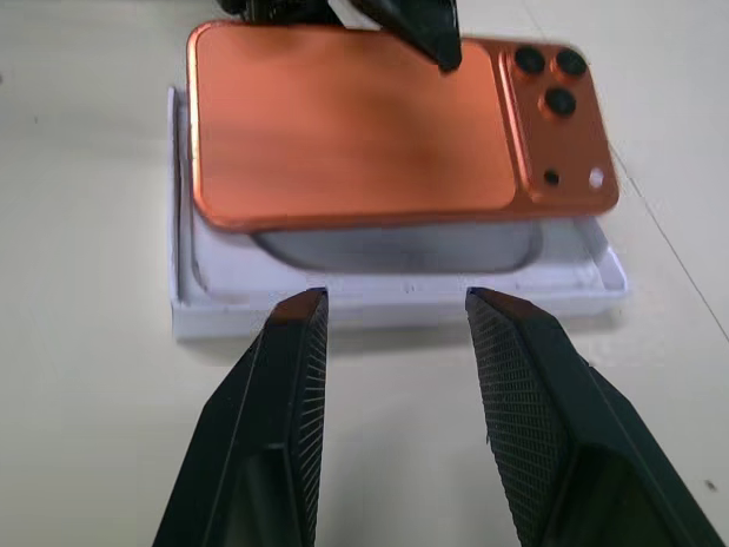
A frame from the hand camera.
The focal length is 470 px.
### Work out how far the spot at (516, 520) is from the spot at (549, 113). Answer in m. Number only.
0.160

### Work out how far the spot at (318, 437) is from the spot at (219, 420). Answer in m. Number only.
0.017

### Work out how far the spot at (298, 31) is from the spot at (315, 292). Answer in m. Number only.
0.114

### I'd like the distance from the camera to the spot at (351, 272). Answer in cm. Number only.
17.0

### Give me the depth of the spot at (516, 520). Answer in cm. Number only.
7.2

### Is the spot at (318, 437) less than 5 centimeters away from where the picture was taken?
No

